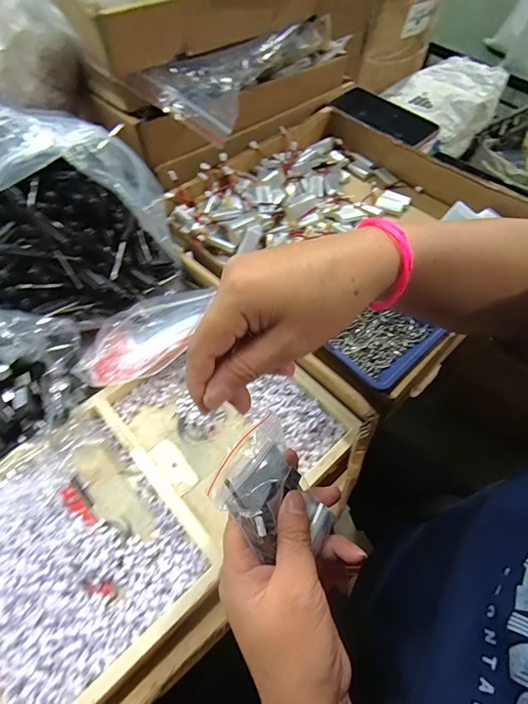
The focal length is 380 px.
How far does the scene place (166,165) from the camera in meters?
0.52

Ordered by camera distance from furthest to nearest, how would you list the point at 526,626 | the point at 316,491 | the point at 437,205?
the point at 437,205 → the point at 316,491 → the point at 526,626

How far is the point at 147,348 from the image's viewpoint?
0.38 metres

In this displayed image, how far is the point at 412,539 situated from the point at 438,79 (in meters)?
1.34

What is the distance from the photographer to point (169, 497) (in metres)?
0.31

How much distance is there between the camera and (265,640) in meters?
0.20

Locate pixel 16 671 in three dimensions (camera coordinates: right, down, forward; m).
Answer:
(-0.164, 0.212, 0.251)

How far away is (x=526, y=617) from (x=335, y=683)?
0.324 feet

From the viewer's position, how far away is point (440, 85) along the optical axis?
115.8 centimetres

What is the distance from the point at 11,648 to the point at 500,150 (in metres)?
1.75

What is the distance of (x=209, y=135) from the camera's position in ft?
1.47

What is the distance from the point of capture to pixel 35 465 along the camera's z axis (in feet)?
1.09

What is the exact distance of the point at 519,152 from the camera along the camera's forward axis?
51.73 inches

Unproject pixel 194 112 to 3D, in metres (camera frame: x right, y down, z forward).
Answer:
(-0.081, -0.278, 0.440)

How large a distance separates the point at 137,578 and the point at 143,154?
1.547 ft

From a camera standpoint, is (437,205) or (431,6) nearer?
(437,205)

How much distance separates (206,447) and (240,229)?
10.56 inches

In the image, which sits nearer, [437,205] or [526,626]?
[526,626]

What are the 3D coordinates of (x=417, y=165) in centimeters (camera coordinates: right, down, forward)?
(21.5, -26.2, 53.1)

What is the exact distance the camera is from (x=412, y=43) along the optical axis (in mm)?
1240

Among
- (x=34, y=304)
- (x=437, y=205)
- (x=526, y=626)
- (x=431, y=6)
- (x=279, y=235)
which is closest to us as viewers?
(x=526, y=626)

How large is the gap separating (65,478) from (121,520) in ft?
0.21
